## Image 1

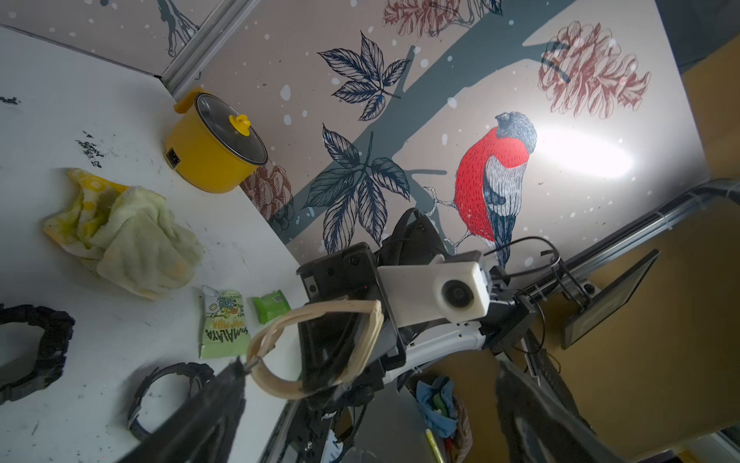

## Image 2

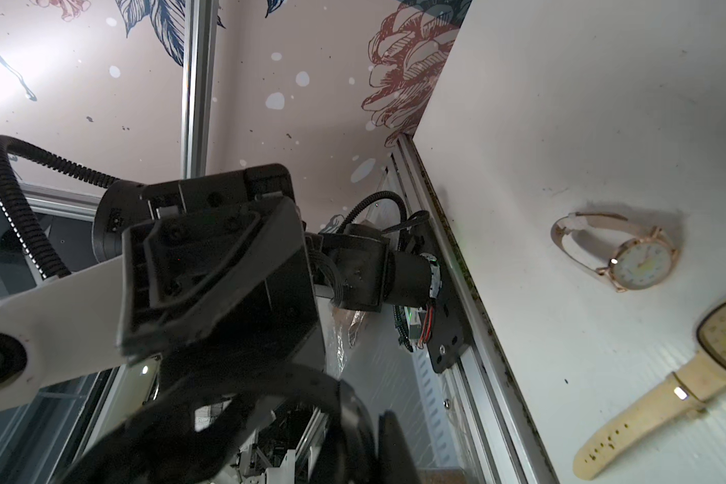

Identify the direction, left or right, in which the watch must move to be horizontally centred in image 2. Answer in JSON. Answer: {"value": "left"}
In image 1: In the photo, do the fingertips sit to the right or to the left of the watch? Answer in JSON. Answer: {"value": "right"}
